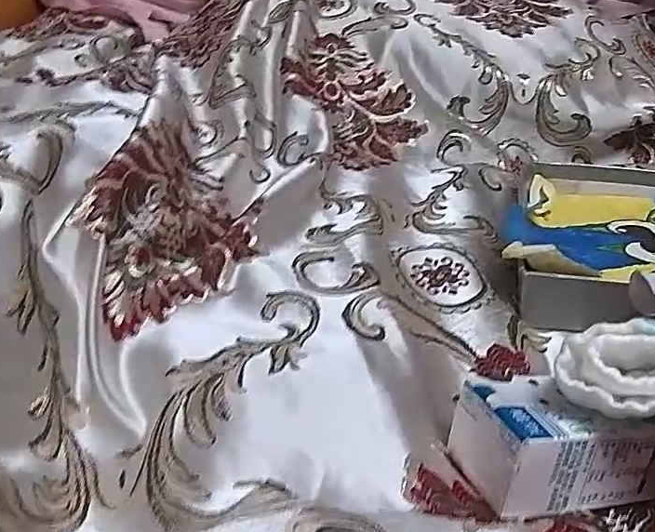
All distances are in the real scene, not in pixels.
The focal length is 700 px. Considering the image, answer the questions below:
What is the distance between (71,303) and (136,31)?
2.112 feet

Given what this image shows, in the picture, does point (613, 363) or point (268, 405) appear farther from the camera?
point (268, 405)

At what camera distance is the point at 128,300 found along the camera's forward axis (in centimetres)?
35.0

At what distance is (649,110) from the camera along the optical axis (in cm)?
70.0

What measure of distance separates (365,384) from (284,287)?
0.098 meters

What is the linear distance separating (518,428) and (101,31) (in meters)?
0.785

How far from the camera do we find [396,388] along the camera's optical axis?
312mm

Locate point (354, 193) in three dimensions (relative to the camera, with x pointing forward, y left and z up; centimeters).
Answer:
(55.1, -2.1, 5.7)

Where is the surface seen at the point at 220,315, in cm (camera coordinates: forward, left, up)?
(35.7, 5.5, -2.4)

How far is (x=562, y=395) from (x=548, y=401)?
12 millimetres

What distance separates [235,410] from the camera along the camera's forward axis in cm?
28.8

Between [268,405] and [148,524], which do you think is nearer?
[148,524]

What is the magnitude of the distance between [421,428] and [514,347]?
94mm

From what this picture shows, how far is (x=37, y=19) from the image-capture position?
84.1cm

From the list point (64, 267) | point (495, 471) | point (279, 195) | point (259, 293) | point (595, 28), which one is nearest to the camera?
point (495, 471)

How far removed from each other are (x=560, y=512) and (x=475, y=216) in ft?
0.989

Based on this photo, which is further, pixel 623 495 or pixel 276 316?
pixel 276 316

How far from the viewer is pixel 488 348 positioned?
363 mm

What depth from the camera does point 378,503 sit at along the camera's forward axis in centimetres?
25.6

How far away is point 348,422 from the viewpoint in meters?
0.289

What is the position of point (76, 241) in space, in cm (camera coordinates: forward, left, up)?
(34.6, 13.0, 1.7)

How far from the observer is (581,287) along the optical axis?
1.280 feet

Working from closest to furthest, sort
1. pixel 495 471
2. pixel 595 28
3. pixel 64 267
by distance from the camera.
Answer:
1. pixel 495 471
2. pixel 64 267
3. pixel 595 28
